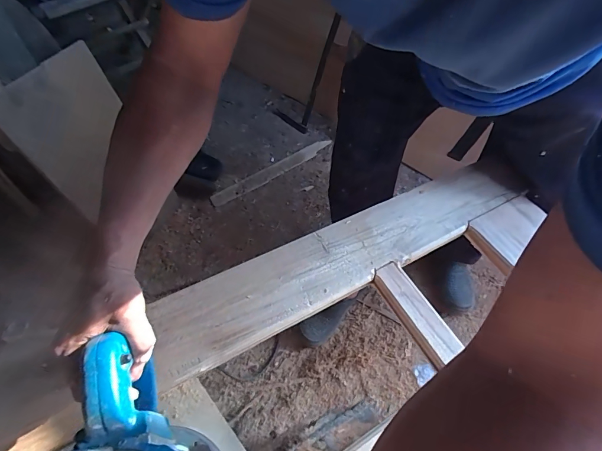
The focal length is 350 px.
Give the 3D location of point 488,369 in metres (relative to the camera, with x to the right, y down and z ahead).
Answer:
(0.093, 0.071, 0.173)

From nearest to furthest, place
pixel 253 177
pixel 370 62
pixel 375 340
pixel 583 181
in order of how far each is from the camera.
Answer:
pixel 583 181, pixel 370 62, pixel 375 340, pixel 253 177

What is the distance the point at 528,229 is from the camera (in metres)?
0.606

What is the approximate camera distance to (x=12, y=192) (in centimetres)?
81.7

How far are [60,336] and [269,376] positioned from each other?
0.638 metres

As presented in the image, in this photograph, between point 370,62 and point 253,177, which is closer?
point 370,62

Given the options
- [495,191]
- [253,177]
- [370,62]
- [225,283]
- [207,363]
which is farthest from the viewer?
[253,177]

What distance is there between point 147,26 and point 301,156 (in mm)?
868

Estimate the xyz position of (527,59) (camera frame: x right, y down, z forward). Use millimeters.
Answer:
(143, -104, 217)

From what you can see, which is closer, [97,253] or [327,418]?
[327,418]

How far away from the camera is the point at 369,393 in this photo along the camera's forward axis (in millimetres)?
909

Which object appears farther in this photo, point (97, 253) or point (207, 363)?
point (97, 253)

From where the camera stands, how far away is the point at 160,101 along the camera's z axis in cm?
35.1

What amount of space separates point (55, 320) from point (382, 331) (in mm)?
938

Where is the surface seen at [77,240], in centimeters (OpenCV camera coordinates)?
(-64.4, 4.4, 100.4)

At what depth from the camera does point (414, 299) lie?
20.14 inches

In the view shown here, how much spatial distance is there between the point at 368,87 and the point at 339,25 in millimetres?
796

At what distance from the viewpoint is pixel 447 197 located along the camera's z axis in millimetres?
636

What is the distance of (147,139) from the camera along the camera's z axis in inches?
14.02

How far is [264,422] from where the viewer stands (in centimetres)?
85.7

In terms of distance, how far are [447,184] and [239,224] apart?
0.715 m

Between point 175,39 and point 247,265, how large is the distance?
301 millimetres

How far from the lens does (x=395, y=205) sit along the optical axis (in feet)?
2.003
